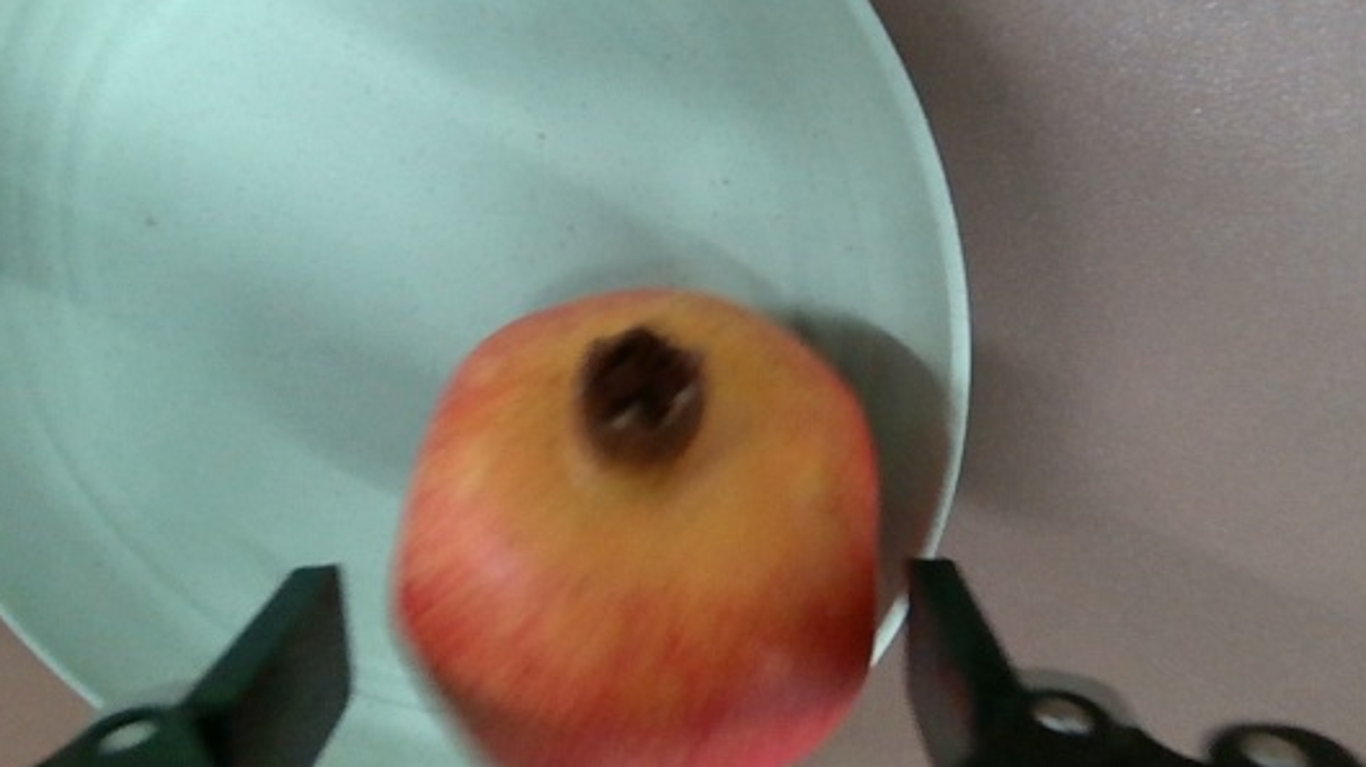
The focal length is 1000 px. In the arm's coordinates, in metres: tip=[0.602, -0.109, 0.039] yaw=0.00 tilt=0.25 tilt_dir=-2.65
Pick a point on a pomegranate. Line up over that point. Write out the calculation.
Pomegranate: pixel (639, 566)
Spot straight below the gripper: (627, 610)
Gap right in the image ≈ 0.009 m
Gap up in the image ≈ 0.024 m
Image right, in the arm's axes = (cos(yaw), sin(yaw)) = (cos(0.00), sin(0.00)) = (1.000, 0.000)
Image up, in the arm's axes = (-sin(yaw), cos(yaw)) = (0.000, 1.000)
Move = gap right × image right + gap up × image up = 0.009 × (1.000, 0.000) + 0.024 × (0.000, 1.000) = (0.009, 0.024) m
Target = tip + move = (0.602, -0.109) + (0.009, 0.024) = (0.611, -0.085) m
Length of the move = √(0.009² + 0.024²) = 0.026 m
Already lined up (within 0.02 m)? 0.026 ≥ 0.02, so no
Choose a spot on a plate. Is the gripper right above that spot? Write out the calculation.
Plate: pixel (251, 140)
Spot straight below the gripper: (627, 610)
Gap right in the image ≈ -0.087 m
Gap up in the image ≈ 0.071 m
Image right, in the arm's axes = (cos(yaw), sin(yaw)) = (cos(0.00), sin(0.00)) = (1.000, 0.000)
Image up, in the arm's axes = (-sin(yaw), cos(yaw)) = (0.000, 1.000)
Move = gap right × image right + gap up × image up = -0.087 × (1.000, 0.000) + 0.071 × (0.000, 1.000) = (-0.087, 0.071) m
Target = tip + move = (0.602, -0.109) + (-0.087, 0.071) = (0.515, -0.038) m
Length of the move = √((-0.087)² + 0.071²) = 0.112 m
Lined up (within 0.02 m)? 0.112 ≥ 0.02, so no
